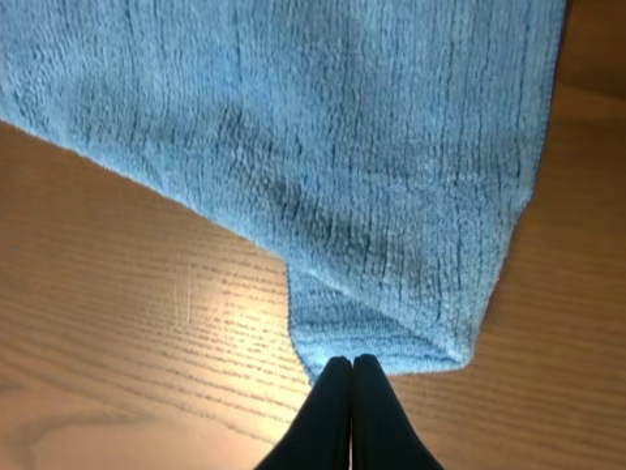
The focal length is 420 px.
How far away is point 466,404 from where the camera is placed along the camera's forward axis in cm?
18.9

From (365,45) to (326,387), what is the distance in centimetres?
14.1

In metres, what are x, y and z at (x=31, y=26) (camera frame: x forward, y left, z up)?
(0.196, 0.123, 0.092)

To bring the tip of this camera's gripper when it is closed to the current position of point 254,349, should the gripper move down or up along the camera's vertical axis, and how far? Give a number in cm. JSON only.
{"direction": "down", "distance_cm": 2.2}

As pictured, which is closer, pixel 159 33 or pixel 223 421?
pixel 159 33

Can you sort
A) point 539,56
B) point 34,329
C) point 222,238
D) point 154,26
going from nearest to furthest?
point 539,56, point 154,26, point 222,238, point 34,329

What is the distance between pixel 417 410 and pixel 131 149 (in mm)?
177

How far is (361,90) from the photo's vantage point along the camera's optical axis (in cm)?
16.8

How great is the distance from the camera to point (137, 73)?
192mm

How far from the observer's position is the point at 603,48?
153 mm

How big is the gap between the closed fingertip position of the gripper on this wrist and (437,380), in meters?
0.11

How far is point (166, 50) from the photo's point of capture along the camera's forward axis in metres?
0.18

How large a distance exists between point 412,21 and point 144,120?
0.400 feet

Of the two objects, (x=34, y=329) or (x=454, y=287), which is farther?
(x=34, y=329)

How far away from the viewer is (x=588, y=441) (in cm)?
17.7

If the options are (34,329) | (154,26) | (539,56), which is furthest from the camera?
(34,329)

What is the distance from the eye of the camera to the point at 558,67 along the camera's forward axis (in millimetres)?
158

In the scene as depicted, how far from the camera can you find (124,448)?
0.25 metres

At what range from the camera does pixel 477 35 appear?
156 millimetres

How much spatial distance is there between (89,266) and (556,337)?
23.2 centimetres

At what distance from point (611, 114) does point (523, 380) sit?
11.8 centimetres

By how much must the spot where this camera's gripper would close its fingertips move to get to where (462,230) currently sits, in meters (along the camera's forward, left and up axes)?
(0.059, -0.048, 0.036)

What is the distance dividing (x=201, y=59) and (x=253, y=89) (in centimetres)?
2.7

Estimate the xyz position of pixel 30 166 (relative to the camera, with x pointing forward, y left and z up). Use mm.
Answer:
(233, 147, 36)

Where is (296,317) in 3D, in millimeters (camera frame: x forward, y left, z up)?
(196, 7, -38)

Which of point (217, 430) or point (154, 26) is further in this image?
point (217, 430)

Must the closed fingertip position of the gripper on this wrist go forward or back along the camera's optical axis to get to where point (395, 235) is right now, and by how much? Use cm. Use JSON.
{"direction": "forward", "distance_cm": 6.8}
